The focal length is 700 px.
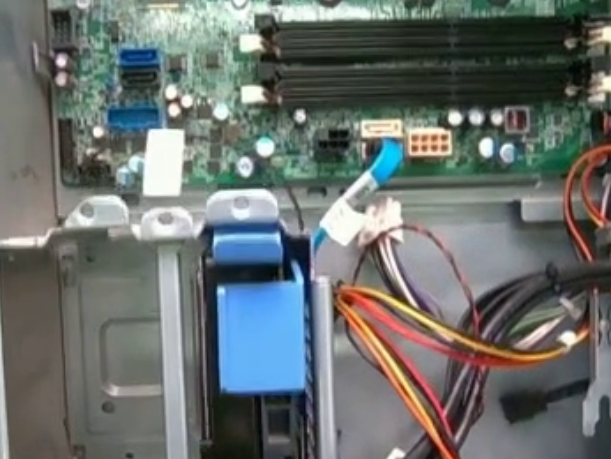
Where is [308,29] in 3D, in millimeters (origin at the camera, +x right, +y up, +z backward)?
(1, 85, -304)

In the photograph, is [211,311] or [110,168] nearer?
[211,311]

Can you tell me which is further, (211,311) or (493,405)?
(493,405)

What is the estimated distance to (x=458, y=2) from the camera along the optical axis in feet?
1.035

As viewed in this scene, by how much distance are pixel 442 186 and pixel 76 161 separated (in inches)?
6.41

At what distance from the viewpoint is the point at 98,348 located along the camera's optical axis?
1.031 feet

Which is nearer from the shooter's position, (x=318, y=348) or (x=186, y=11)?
(x=318, y=348)

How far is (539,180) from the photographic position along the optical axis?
0.329 metres

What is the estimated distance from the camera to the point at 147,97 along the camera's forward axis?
30.1cm

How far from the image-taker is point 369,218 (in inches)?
12.32

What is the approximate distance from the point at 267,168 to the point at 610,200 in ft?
0.485

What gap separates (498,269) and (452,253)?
2.3 centimetres

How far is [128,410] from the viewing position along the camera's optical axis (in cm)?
31.5

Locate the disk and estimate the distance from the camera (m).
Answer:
[260,336], 0.167 m

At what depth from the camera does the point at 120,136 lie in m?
0.298

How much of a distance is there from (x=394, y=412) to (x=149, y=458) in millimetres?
117

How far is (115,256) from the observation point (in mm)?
314

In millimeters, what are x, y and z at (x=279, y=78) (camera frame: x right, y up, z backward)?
(-11, 64, -302)
